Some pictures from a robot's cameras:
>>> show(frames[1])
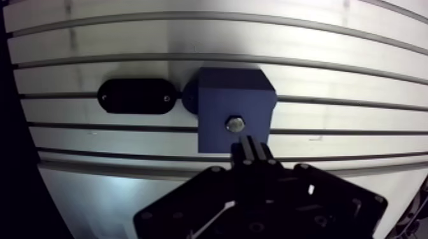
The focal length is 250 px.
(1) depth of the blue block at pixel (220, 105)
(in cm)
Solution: From the lens, the blue block at pixel (220, 105) is about 24 cm away.
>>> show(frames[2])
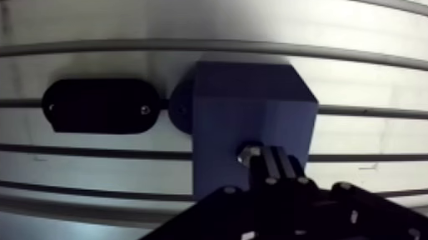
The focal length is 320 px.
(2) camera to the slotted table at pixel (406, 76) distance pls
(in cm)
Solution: The image puts the slotted table at pixel (406, 76) at a depth of 25 cm.
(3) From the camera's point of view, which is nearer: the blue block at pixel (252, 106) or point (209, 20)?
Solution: Of point (209, 20) and the blue block at pixel (252, 106), the one nearer the lens is the blue block at pixel (252, 106).
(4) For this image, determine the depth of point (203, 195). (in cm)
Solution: The z-distance from the camera to point (203, 195) is 21 cm.
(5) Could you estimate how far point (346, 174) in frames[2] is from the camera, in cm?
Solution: Measured from the camera, point (346, 174) in frames[2] is 30 cm away.
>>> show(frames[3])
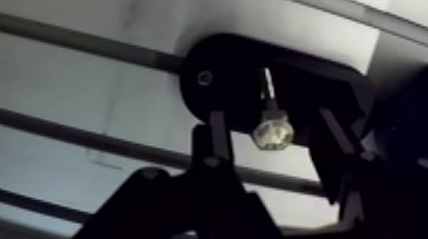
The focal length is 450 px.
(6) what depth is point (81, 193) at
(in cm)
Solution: The camera depth at point (81, 193) is 24 cm.
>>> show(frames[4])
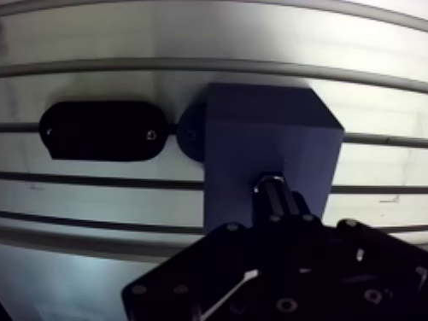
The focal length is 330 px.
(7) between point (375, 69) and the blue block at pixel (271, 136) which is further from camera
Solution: Measured from the camera, the farther of point (375, 69) and the blue block at pixel (271, 136) is point (375, 69).
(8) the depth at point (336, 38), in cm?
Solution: The estimated depth of point (336, 38) from the camera is 21 cm.
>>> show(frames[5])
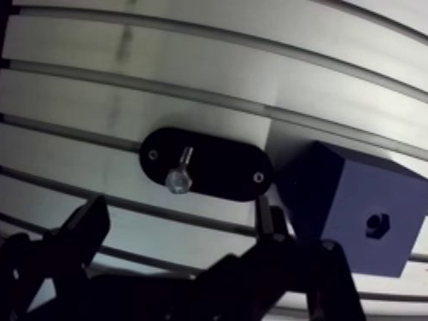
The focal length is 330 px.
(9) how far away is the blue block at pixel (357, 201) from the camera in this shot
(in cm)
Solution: The blue block at pixel (357, 201) is at a depth of 19 cm.
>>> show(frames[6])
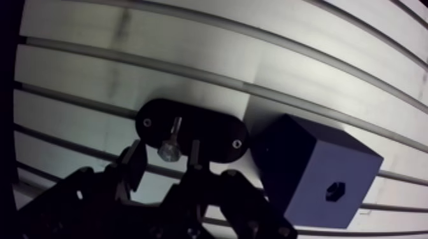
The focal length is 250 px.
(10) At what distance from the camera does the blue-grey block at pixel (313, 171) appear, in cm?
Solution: Relative to the camera, the blue-grey block at pixel (313, 171) sits at a depth of 16 cm.
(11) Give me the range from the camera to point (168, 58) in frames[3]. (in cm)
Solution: From where the picture was taken, point (168, 58) in frames[3] is about 22 cm away.
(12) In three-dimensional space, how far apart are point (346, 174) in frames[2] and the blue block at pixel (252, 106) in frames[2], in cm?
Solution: In the real scene, point (346, 174) in frames[2] and the blue block at pixel (252, 106) in frames[2] are separated by 17 cm, point to point.
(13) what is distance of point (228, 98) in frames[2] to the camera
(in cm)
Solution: The estimated depth of point (228, 98) in frames[2] from the camera is 18 cm.
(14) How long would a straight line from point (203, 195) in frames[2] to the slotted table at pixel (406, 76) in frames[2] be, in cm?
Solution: The distance separating point (203, 195) in frames[2] and the slotted table at pixel (406, 76) in frames[2] is roughly 20 cm.
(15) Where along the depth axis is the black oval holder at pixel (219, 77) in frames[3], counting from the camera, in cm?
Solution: The black oval holder at pixel (219, 77) in frames[3] lies at roughly 21 cm from the camera.
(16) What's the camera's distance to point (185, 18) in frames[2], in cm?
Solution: The camera is separated from point (185, 18) in frames[2] by 23 cm.
